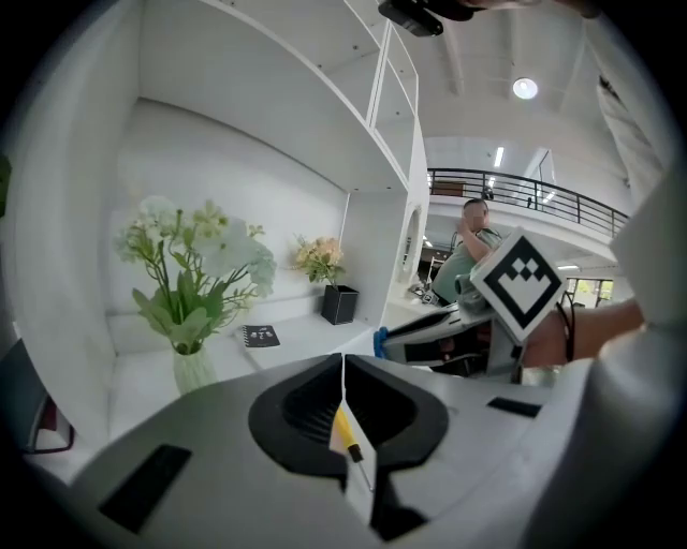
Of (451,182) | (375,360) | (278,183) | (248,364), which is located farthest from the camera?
(451,182)

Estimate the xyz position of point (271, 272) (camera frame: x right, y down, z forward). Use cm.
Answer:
(-7.3, -0.2, 15.8)

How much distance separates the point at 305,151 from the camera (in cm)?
36.0

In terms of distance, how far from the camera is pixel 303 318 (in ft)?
1.745

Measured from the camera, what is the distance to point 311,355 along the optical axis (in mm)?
353

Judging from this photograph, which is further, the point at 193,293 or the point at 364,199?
the point at 364,199

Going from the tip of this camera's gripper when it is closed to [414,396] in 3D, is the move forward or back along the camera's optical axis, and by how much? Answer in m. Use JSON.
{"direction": "back", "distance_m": 0.055}

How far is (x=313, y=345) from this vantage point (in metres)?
0.393

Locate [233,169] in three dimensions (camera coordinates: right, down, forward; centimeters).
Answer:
(-25.0, -24.1, 29.2)

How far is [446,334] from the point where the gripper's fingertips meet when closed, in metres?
0.082

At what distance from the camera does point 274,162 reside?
1.189 ft

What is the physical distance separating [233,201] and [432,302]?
1290mm

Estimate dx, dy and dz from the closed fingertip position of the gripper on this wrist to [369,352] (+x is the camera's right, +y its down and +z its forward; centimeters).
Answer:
(7.0, 17.1, 32.8)

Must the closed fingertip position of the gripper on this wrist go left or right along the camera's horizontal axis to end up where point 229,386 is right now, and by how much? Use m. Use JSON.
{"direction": "left", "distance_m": 0.058}

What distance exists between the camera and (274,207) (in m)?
0.405

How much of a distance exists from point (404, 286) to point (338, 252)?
88.9cm

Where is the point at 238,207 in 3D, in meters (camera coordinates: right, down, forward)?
(-0.246, -0.160, 0.331)

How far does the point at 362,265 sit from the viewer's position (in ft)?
1.966

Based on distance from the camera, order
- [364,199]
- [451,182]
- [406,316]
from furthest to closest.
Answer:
1. [451,182]
2. [406,316]
3. [364,199]

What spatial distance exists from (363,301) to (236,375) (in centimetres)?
46.0

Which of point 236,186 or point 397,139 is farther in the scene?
point 397,139

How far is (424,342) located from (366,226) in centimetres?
51.0

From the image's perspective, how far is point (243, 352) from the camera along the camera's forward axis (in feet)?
1.035

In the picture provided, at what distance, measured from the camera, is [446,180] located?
11.645 ft

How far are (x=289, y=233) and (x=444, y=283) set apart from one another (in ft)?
3.870

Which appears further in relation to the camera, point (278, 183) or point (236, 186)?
point (278, 183)

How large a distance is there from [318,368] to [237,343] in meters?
0.372
